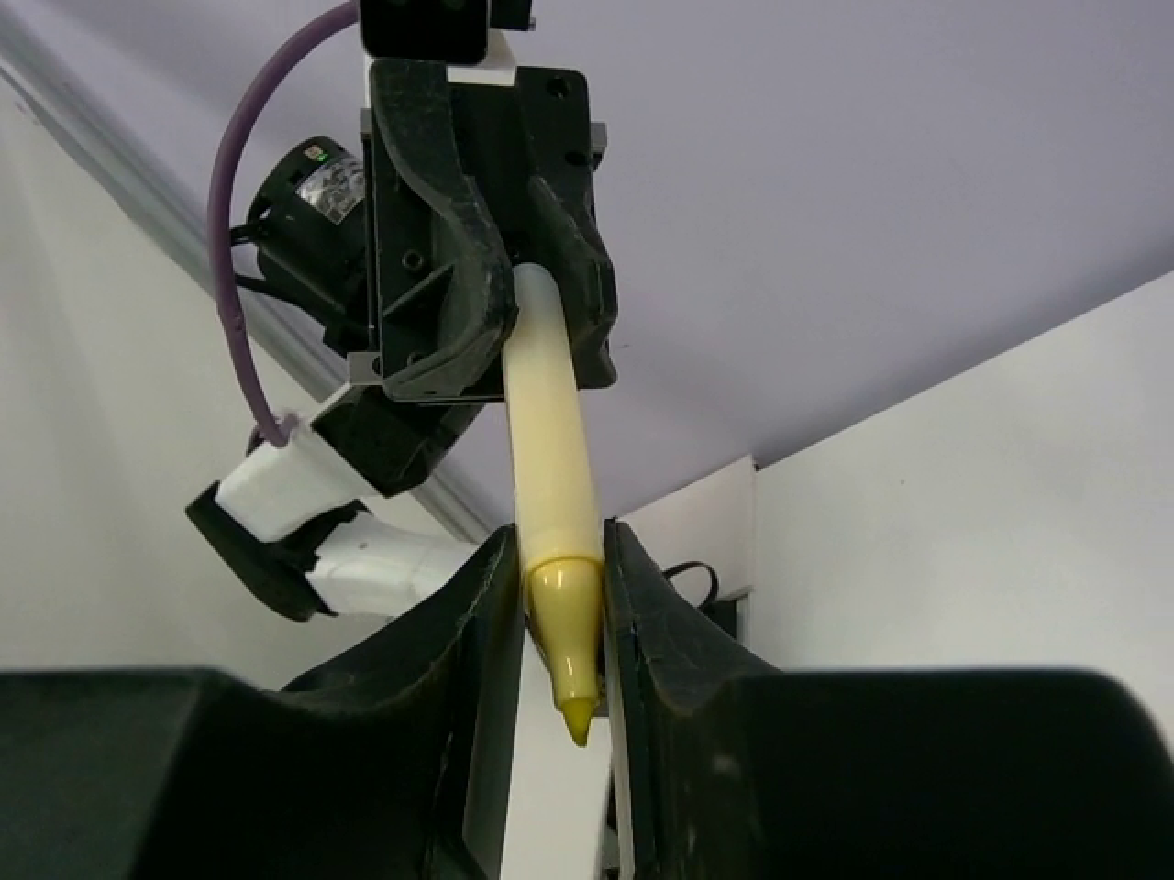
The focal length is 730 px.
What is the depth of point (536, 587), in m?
0.117
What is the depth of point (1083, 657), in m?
0.352
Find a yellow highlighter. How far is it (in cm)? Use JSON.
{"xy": [560, 545], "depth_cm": 12.0}
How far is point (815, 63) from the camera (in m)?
0.512
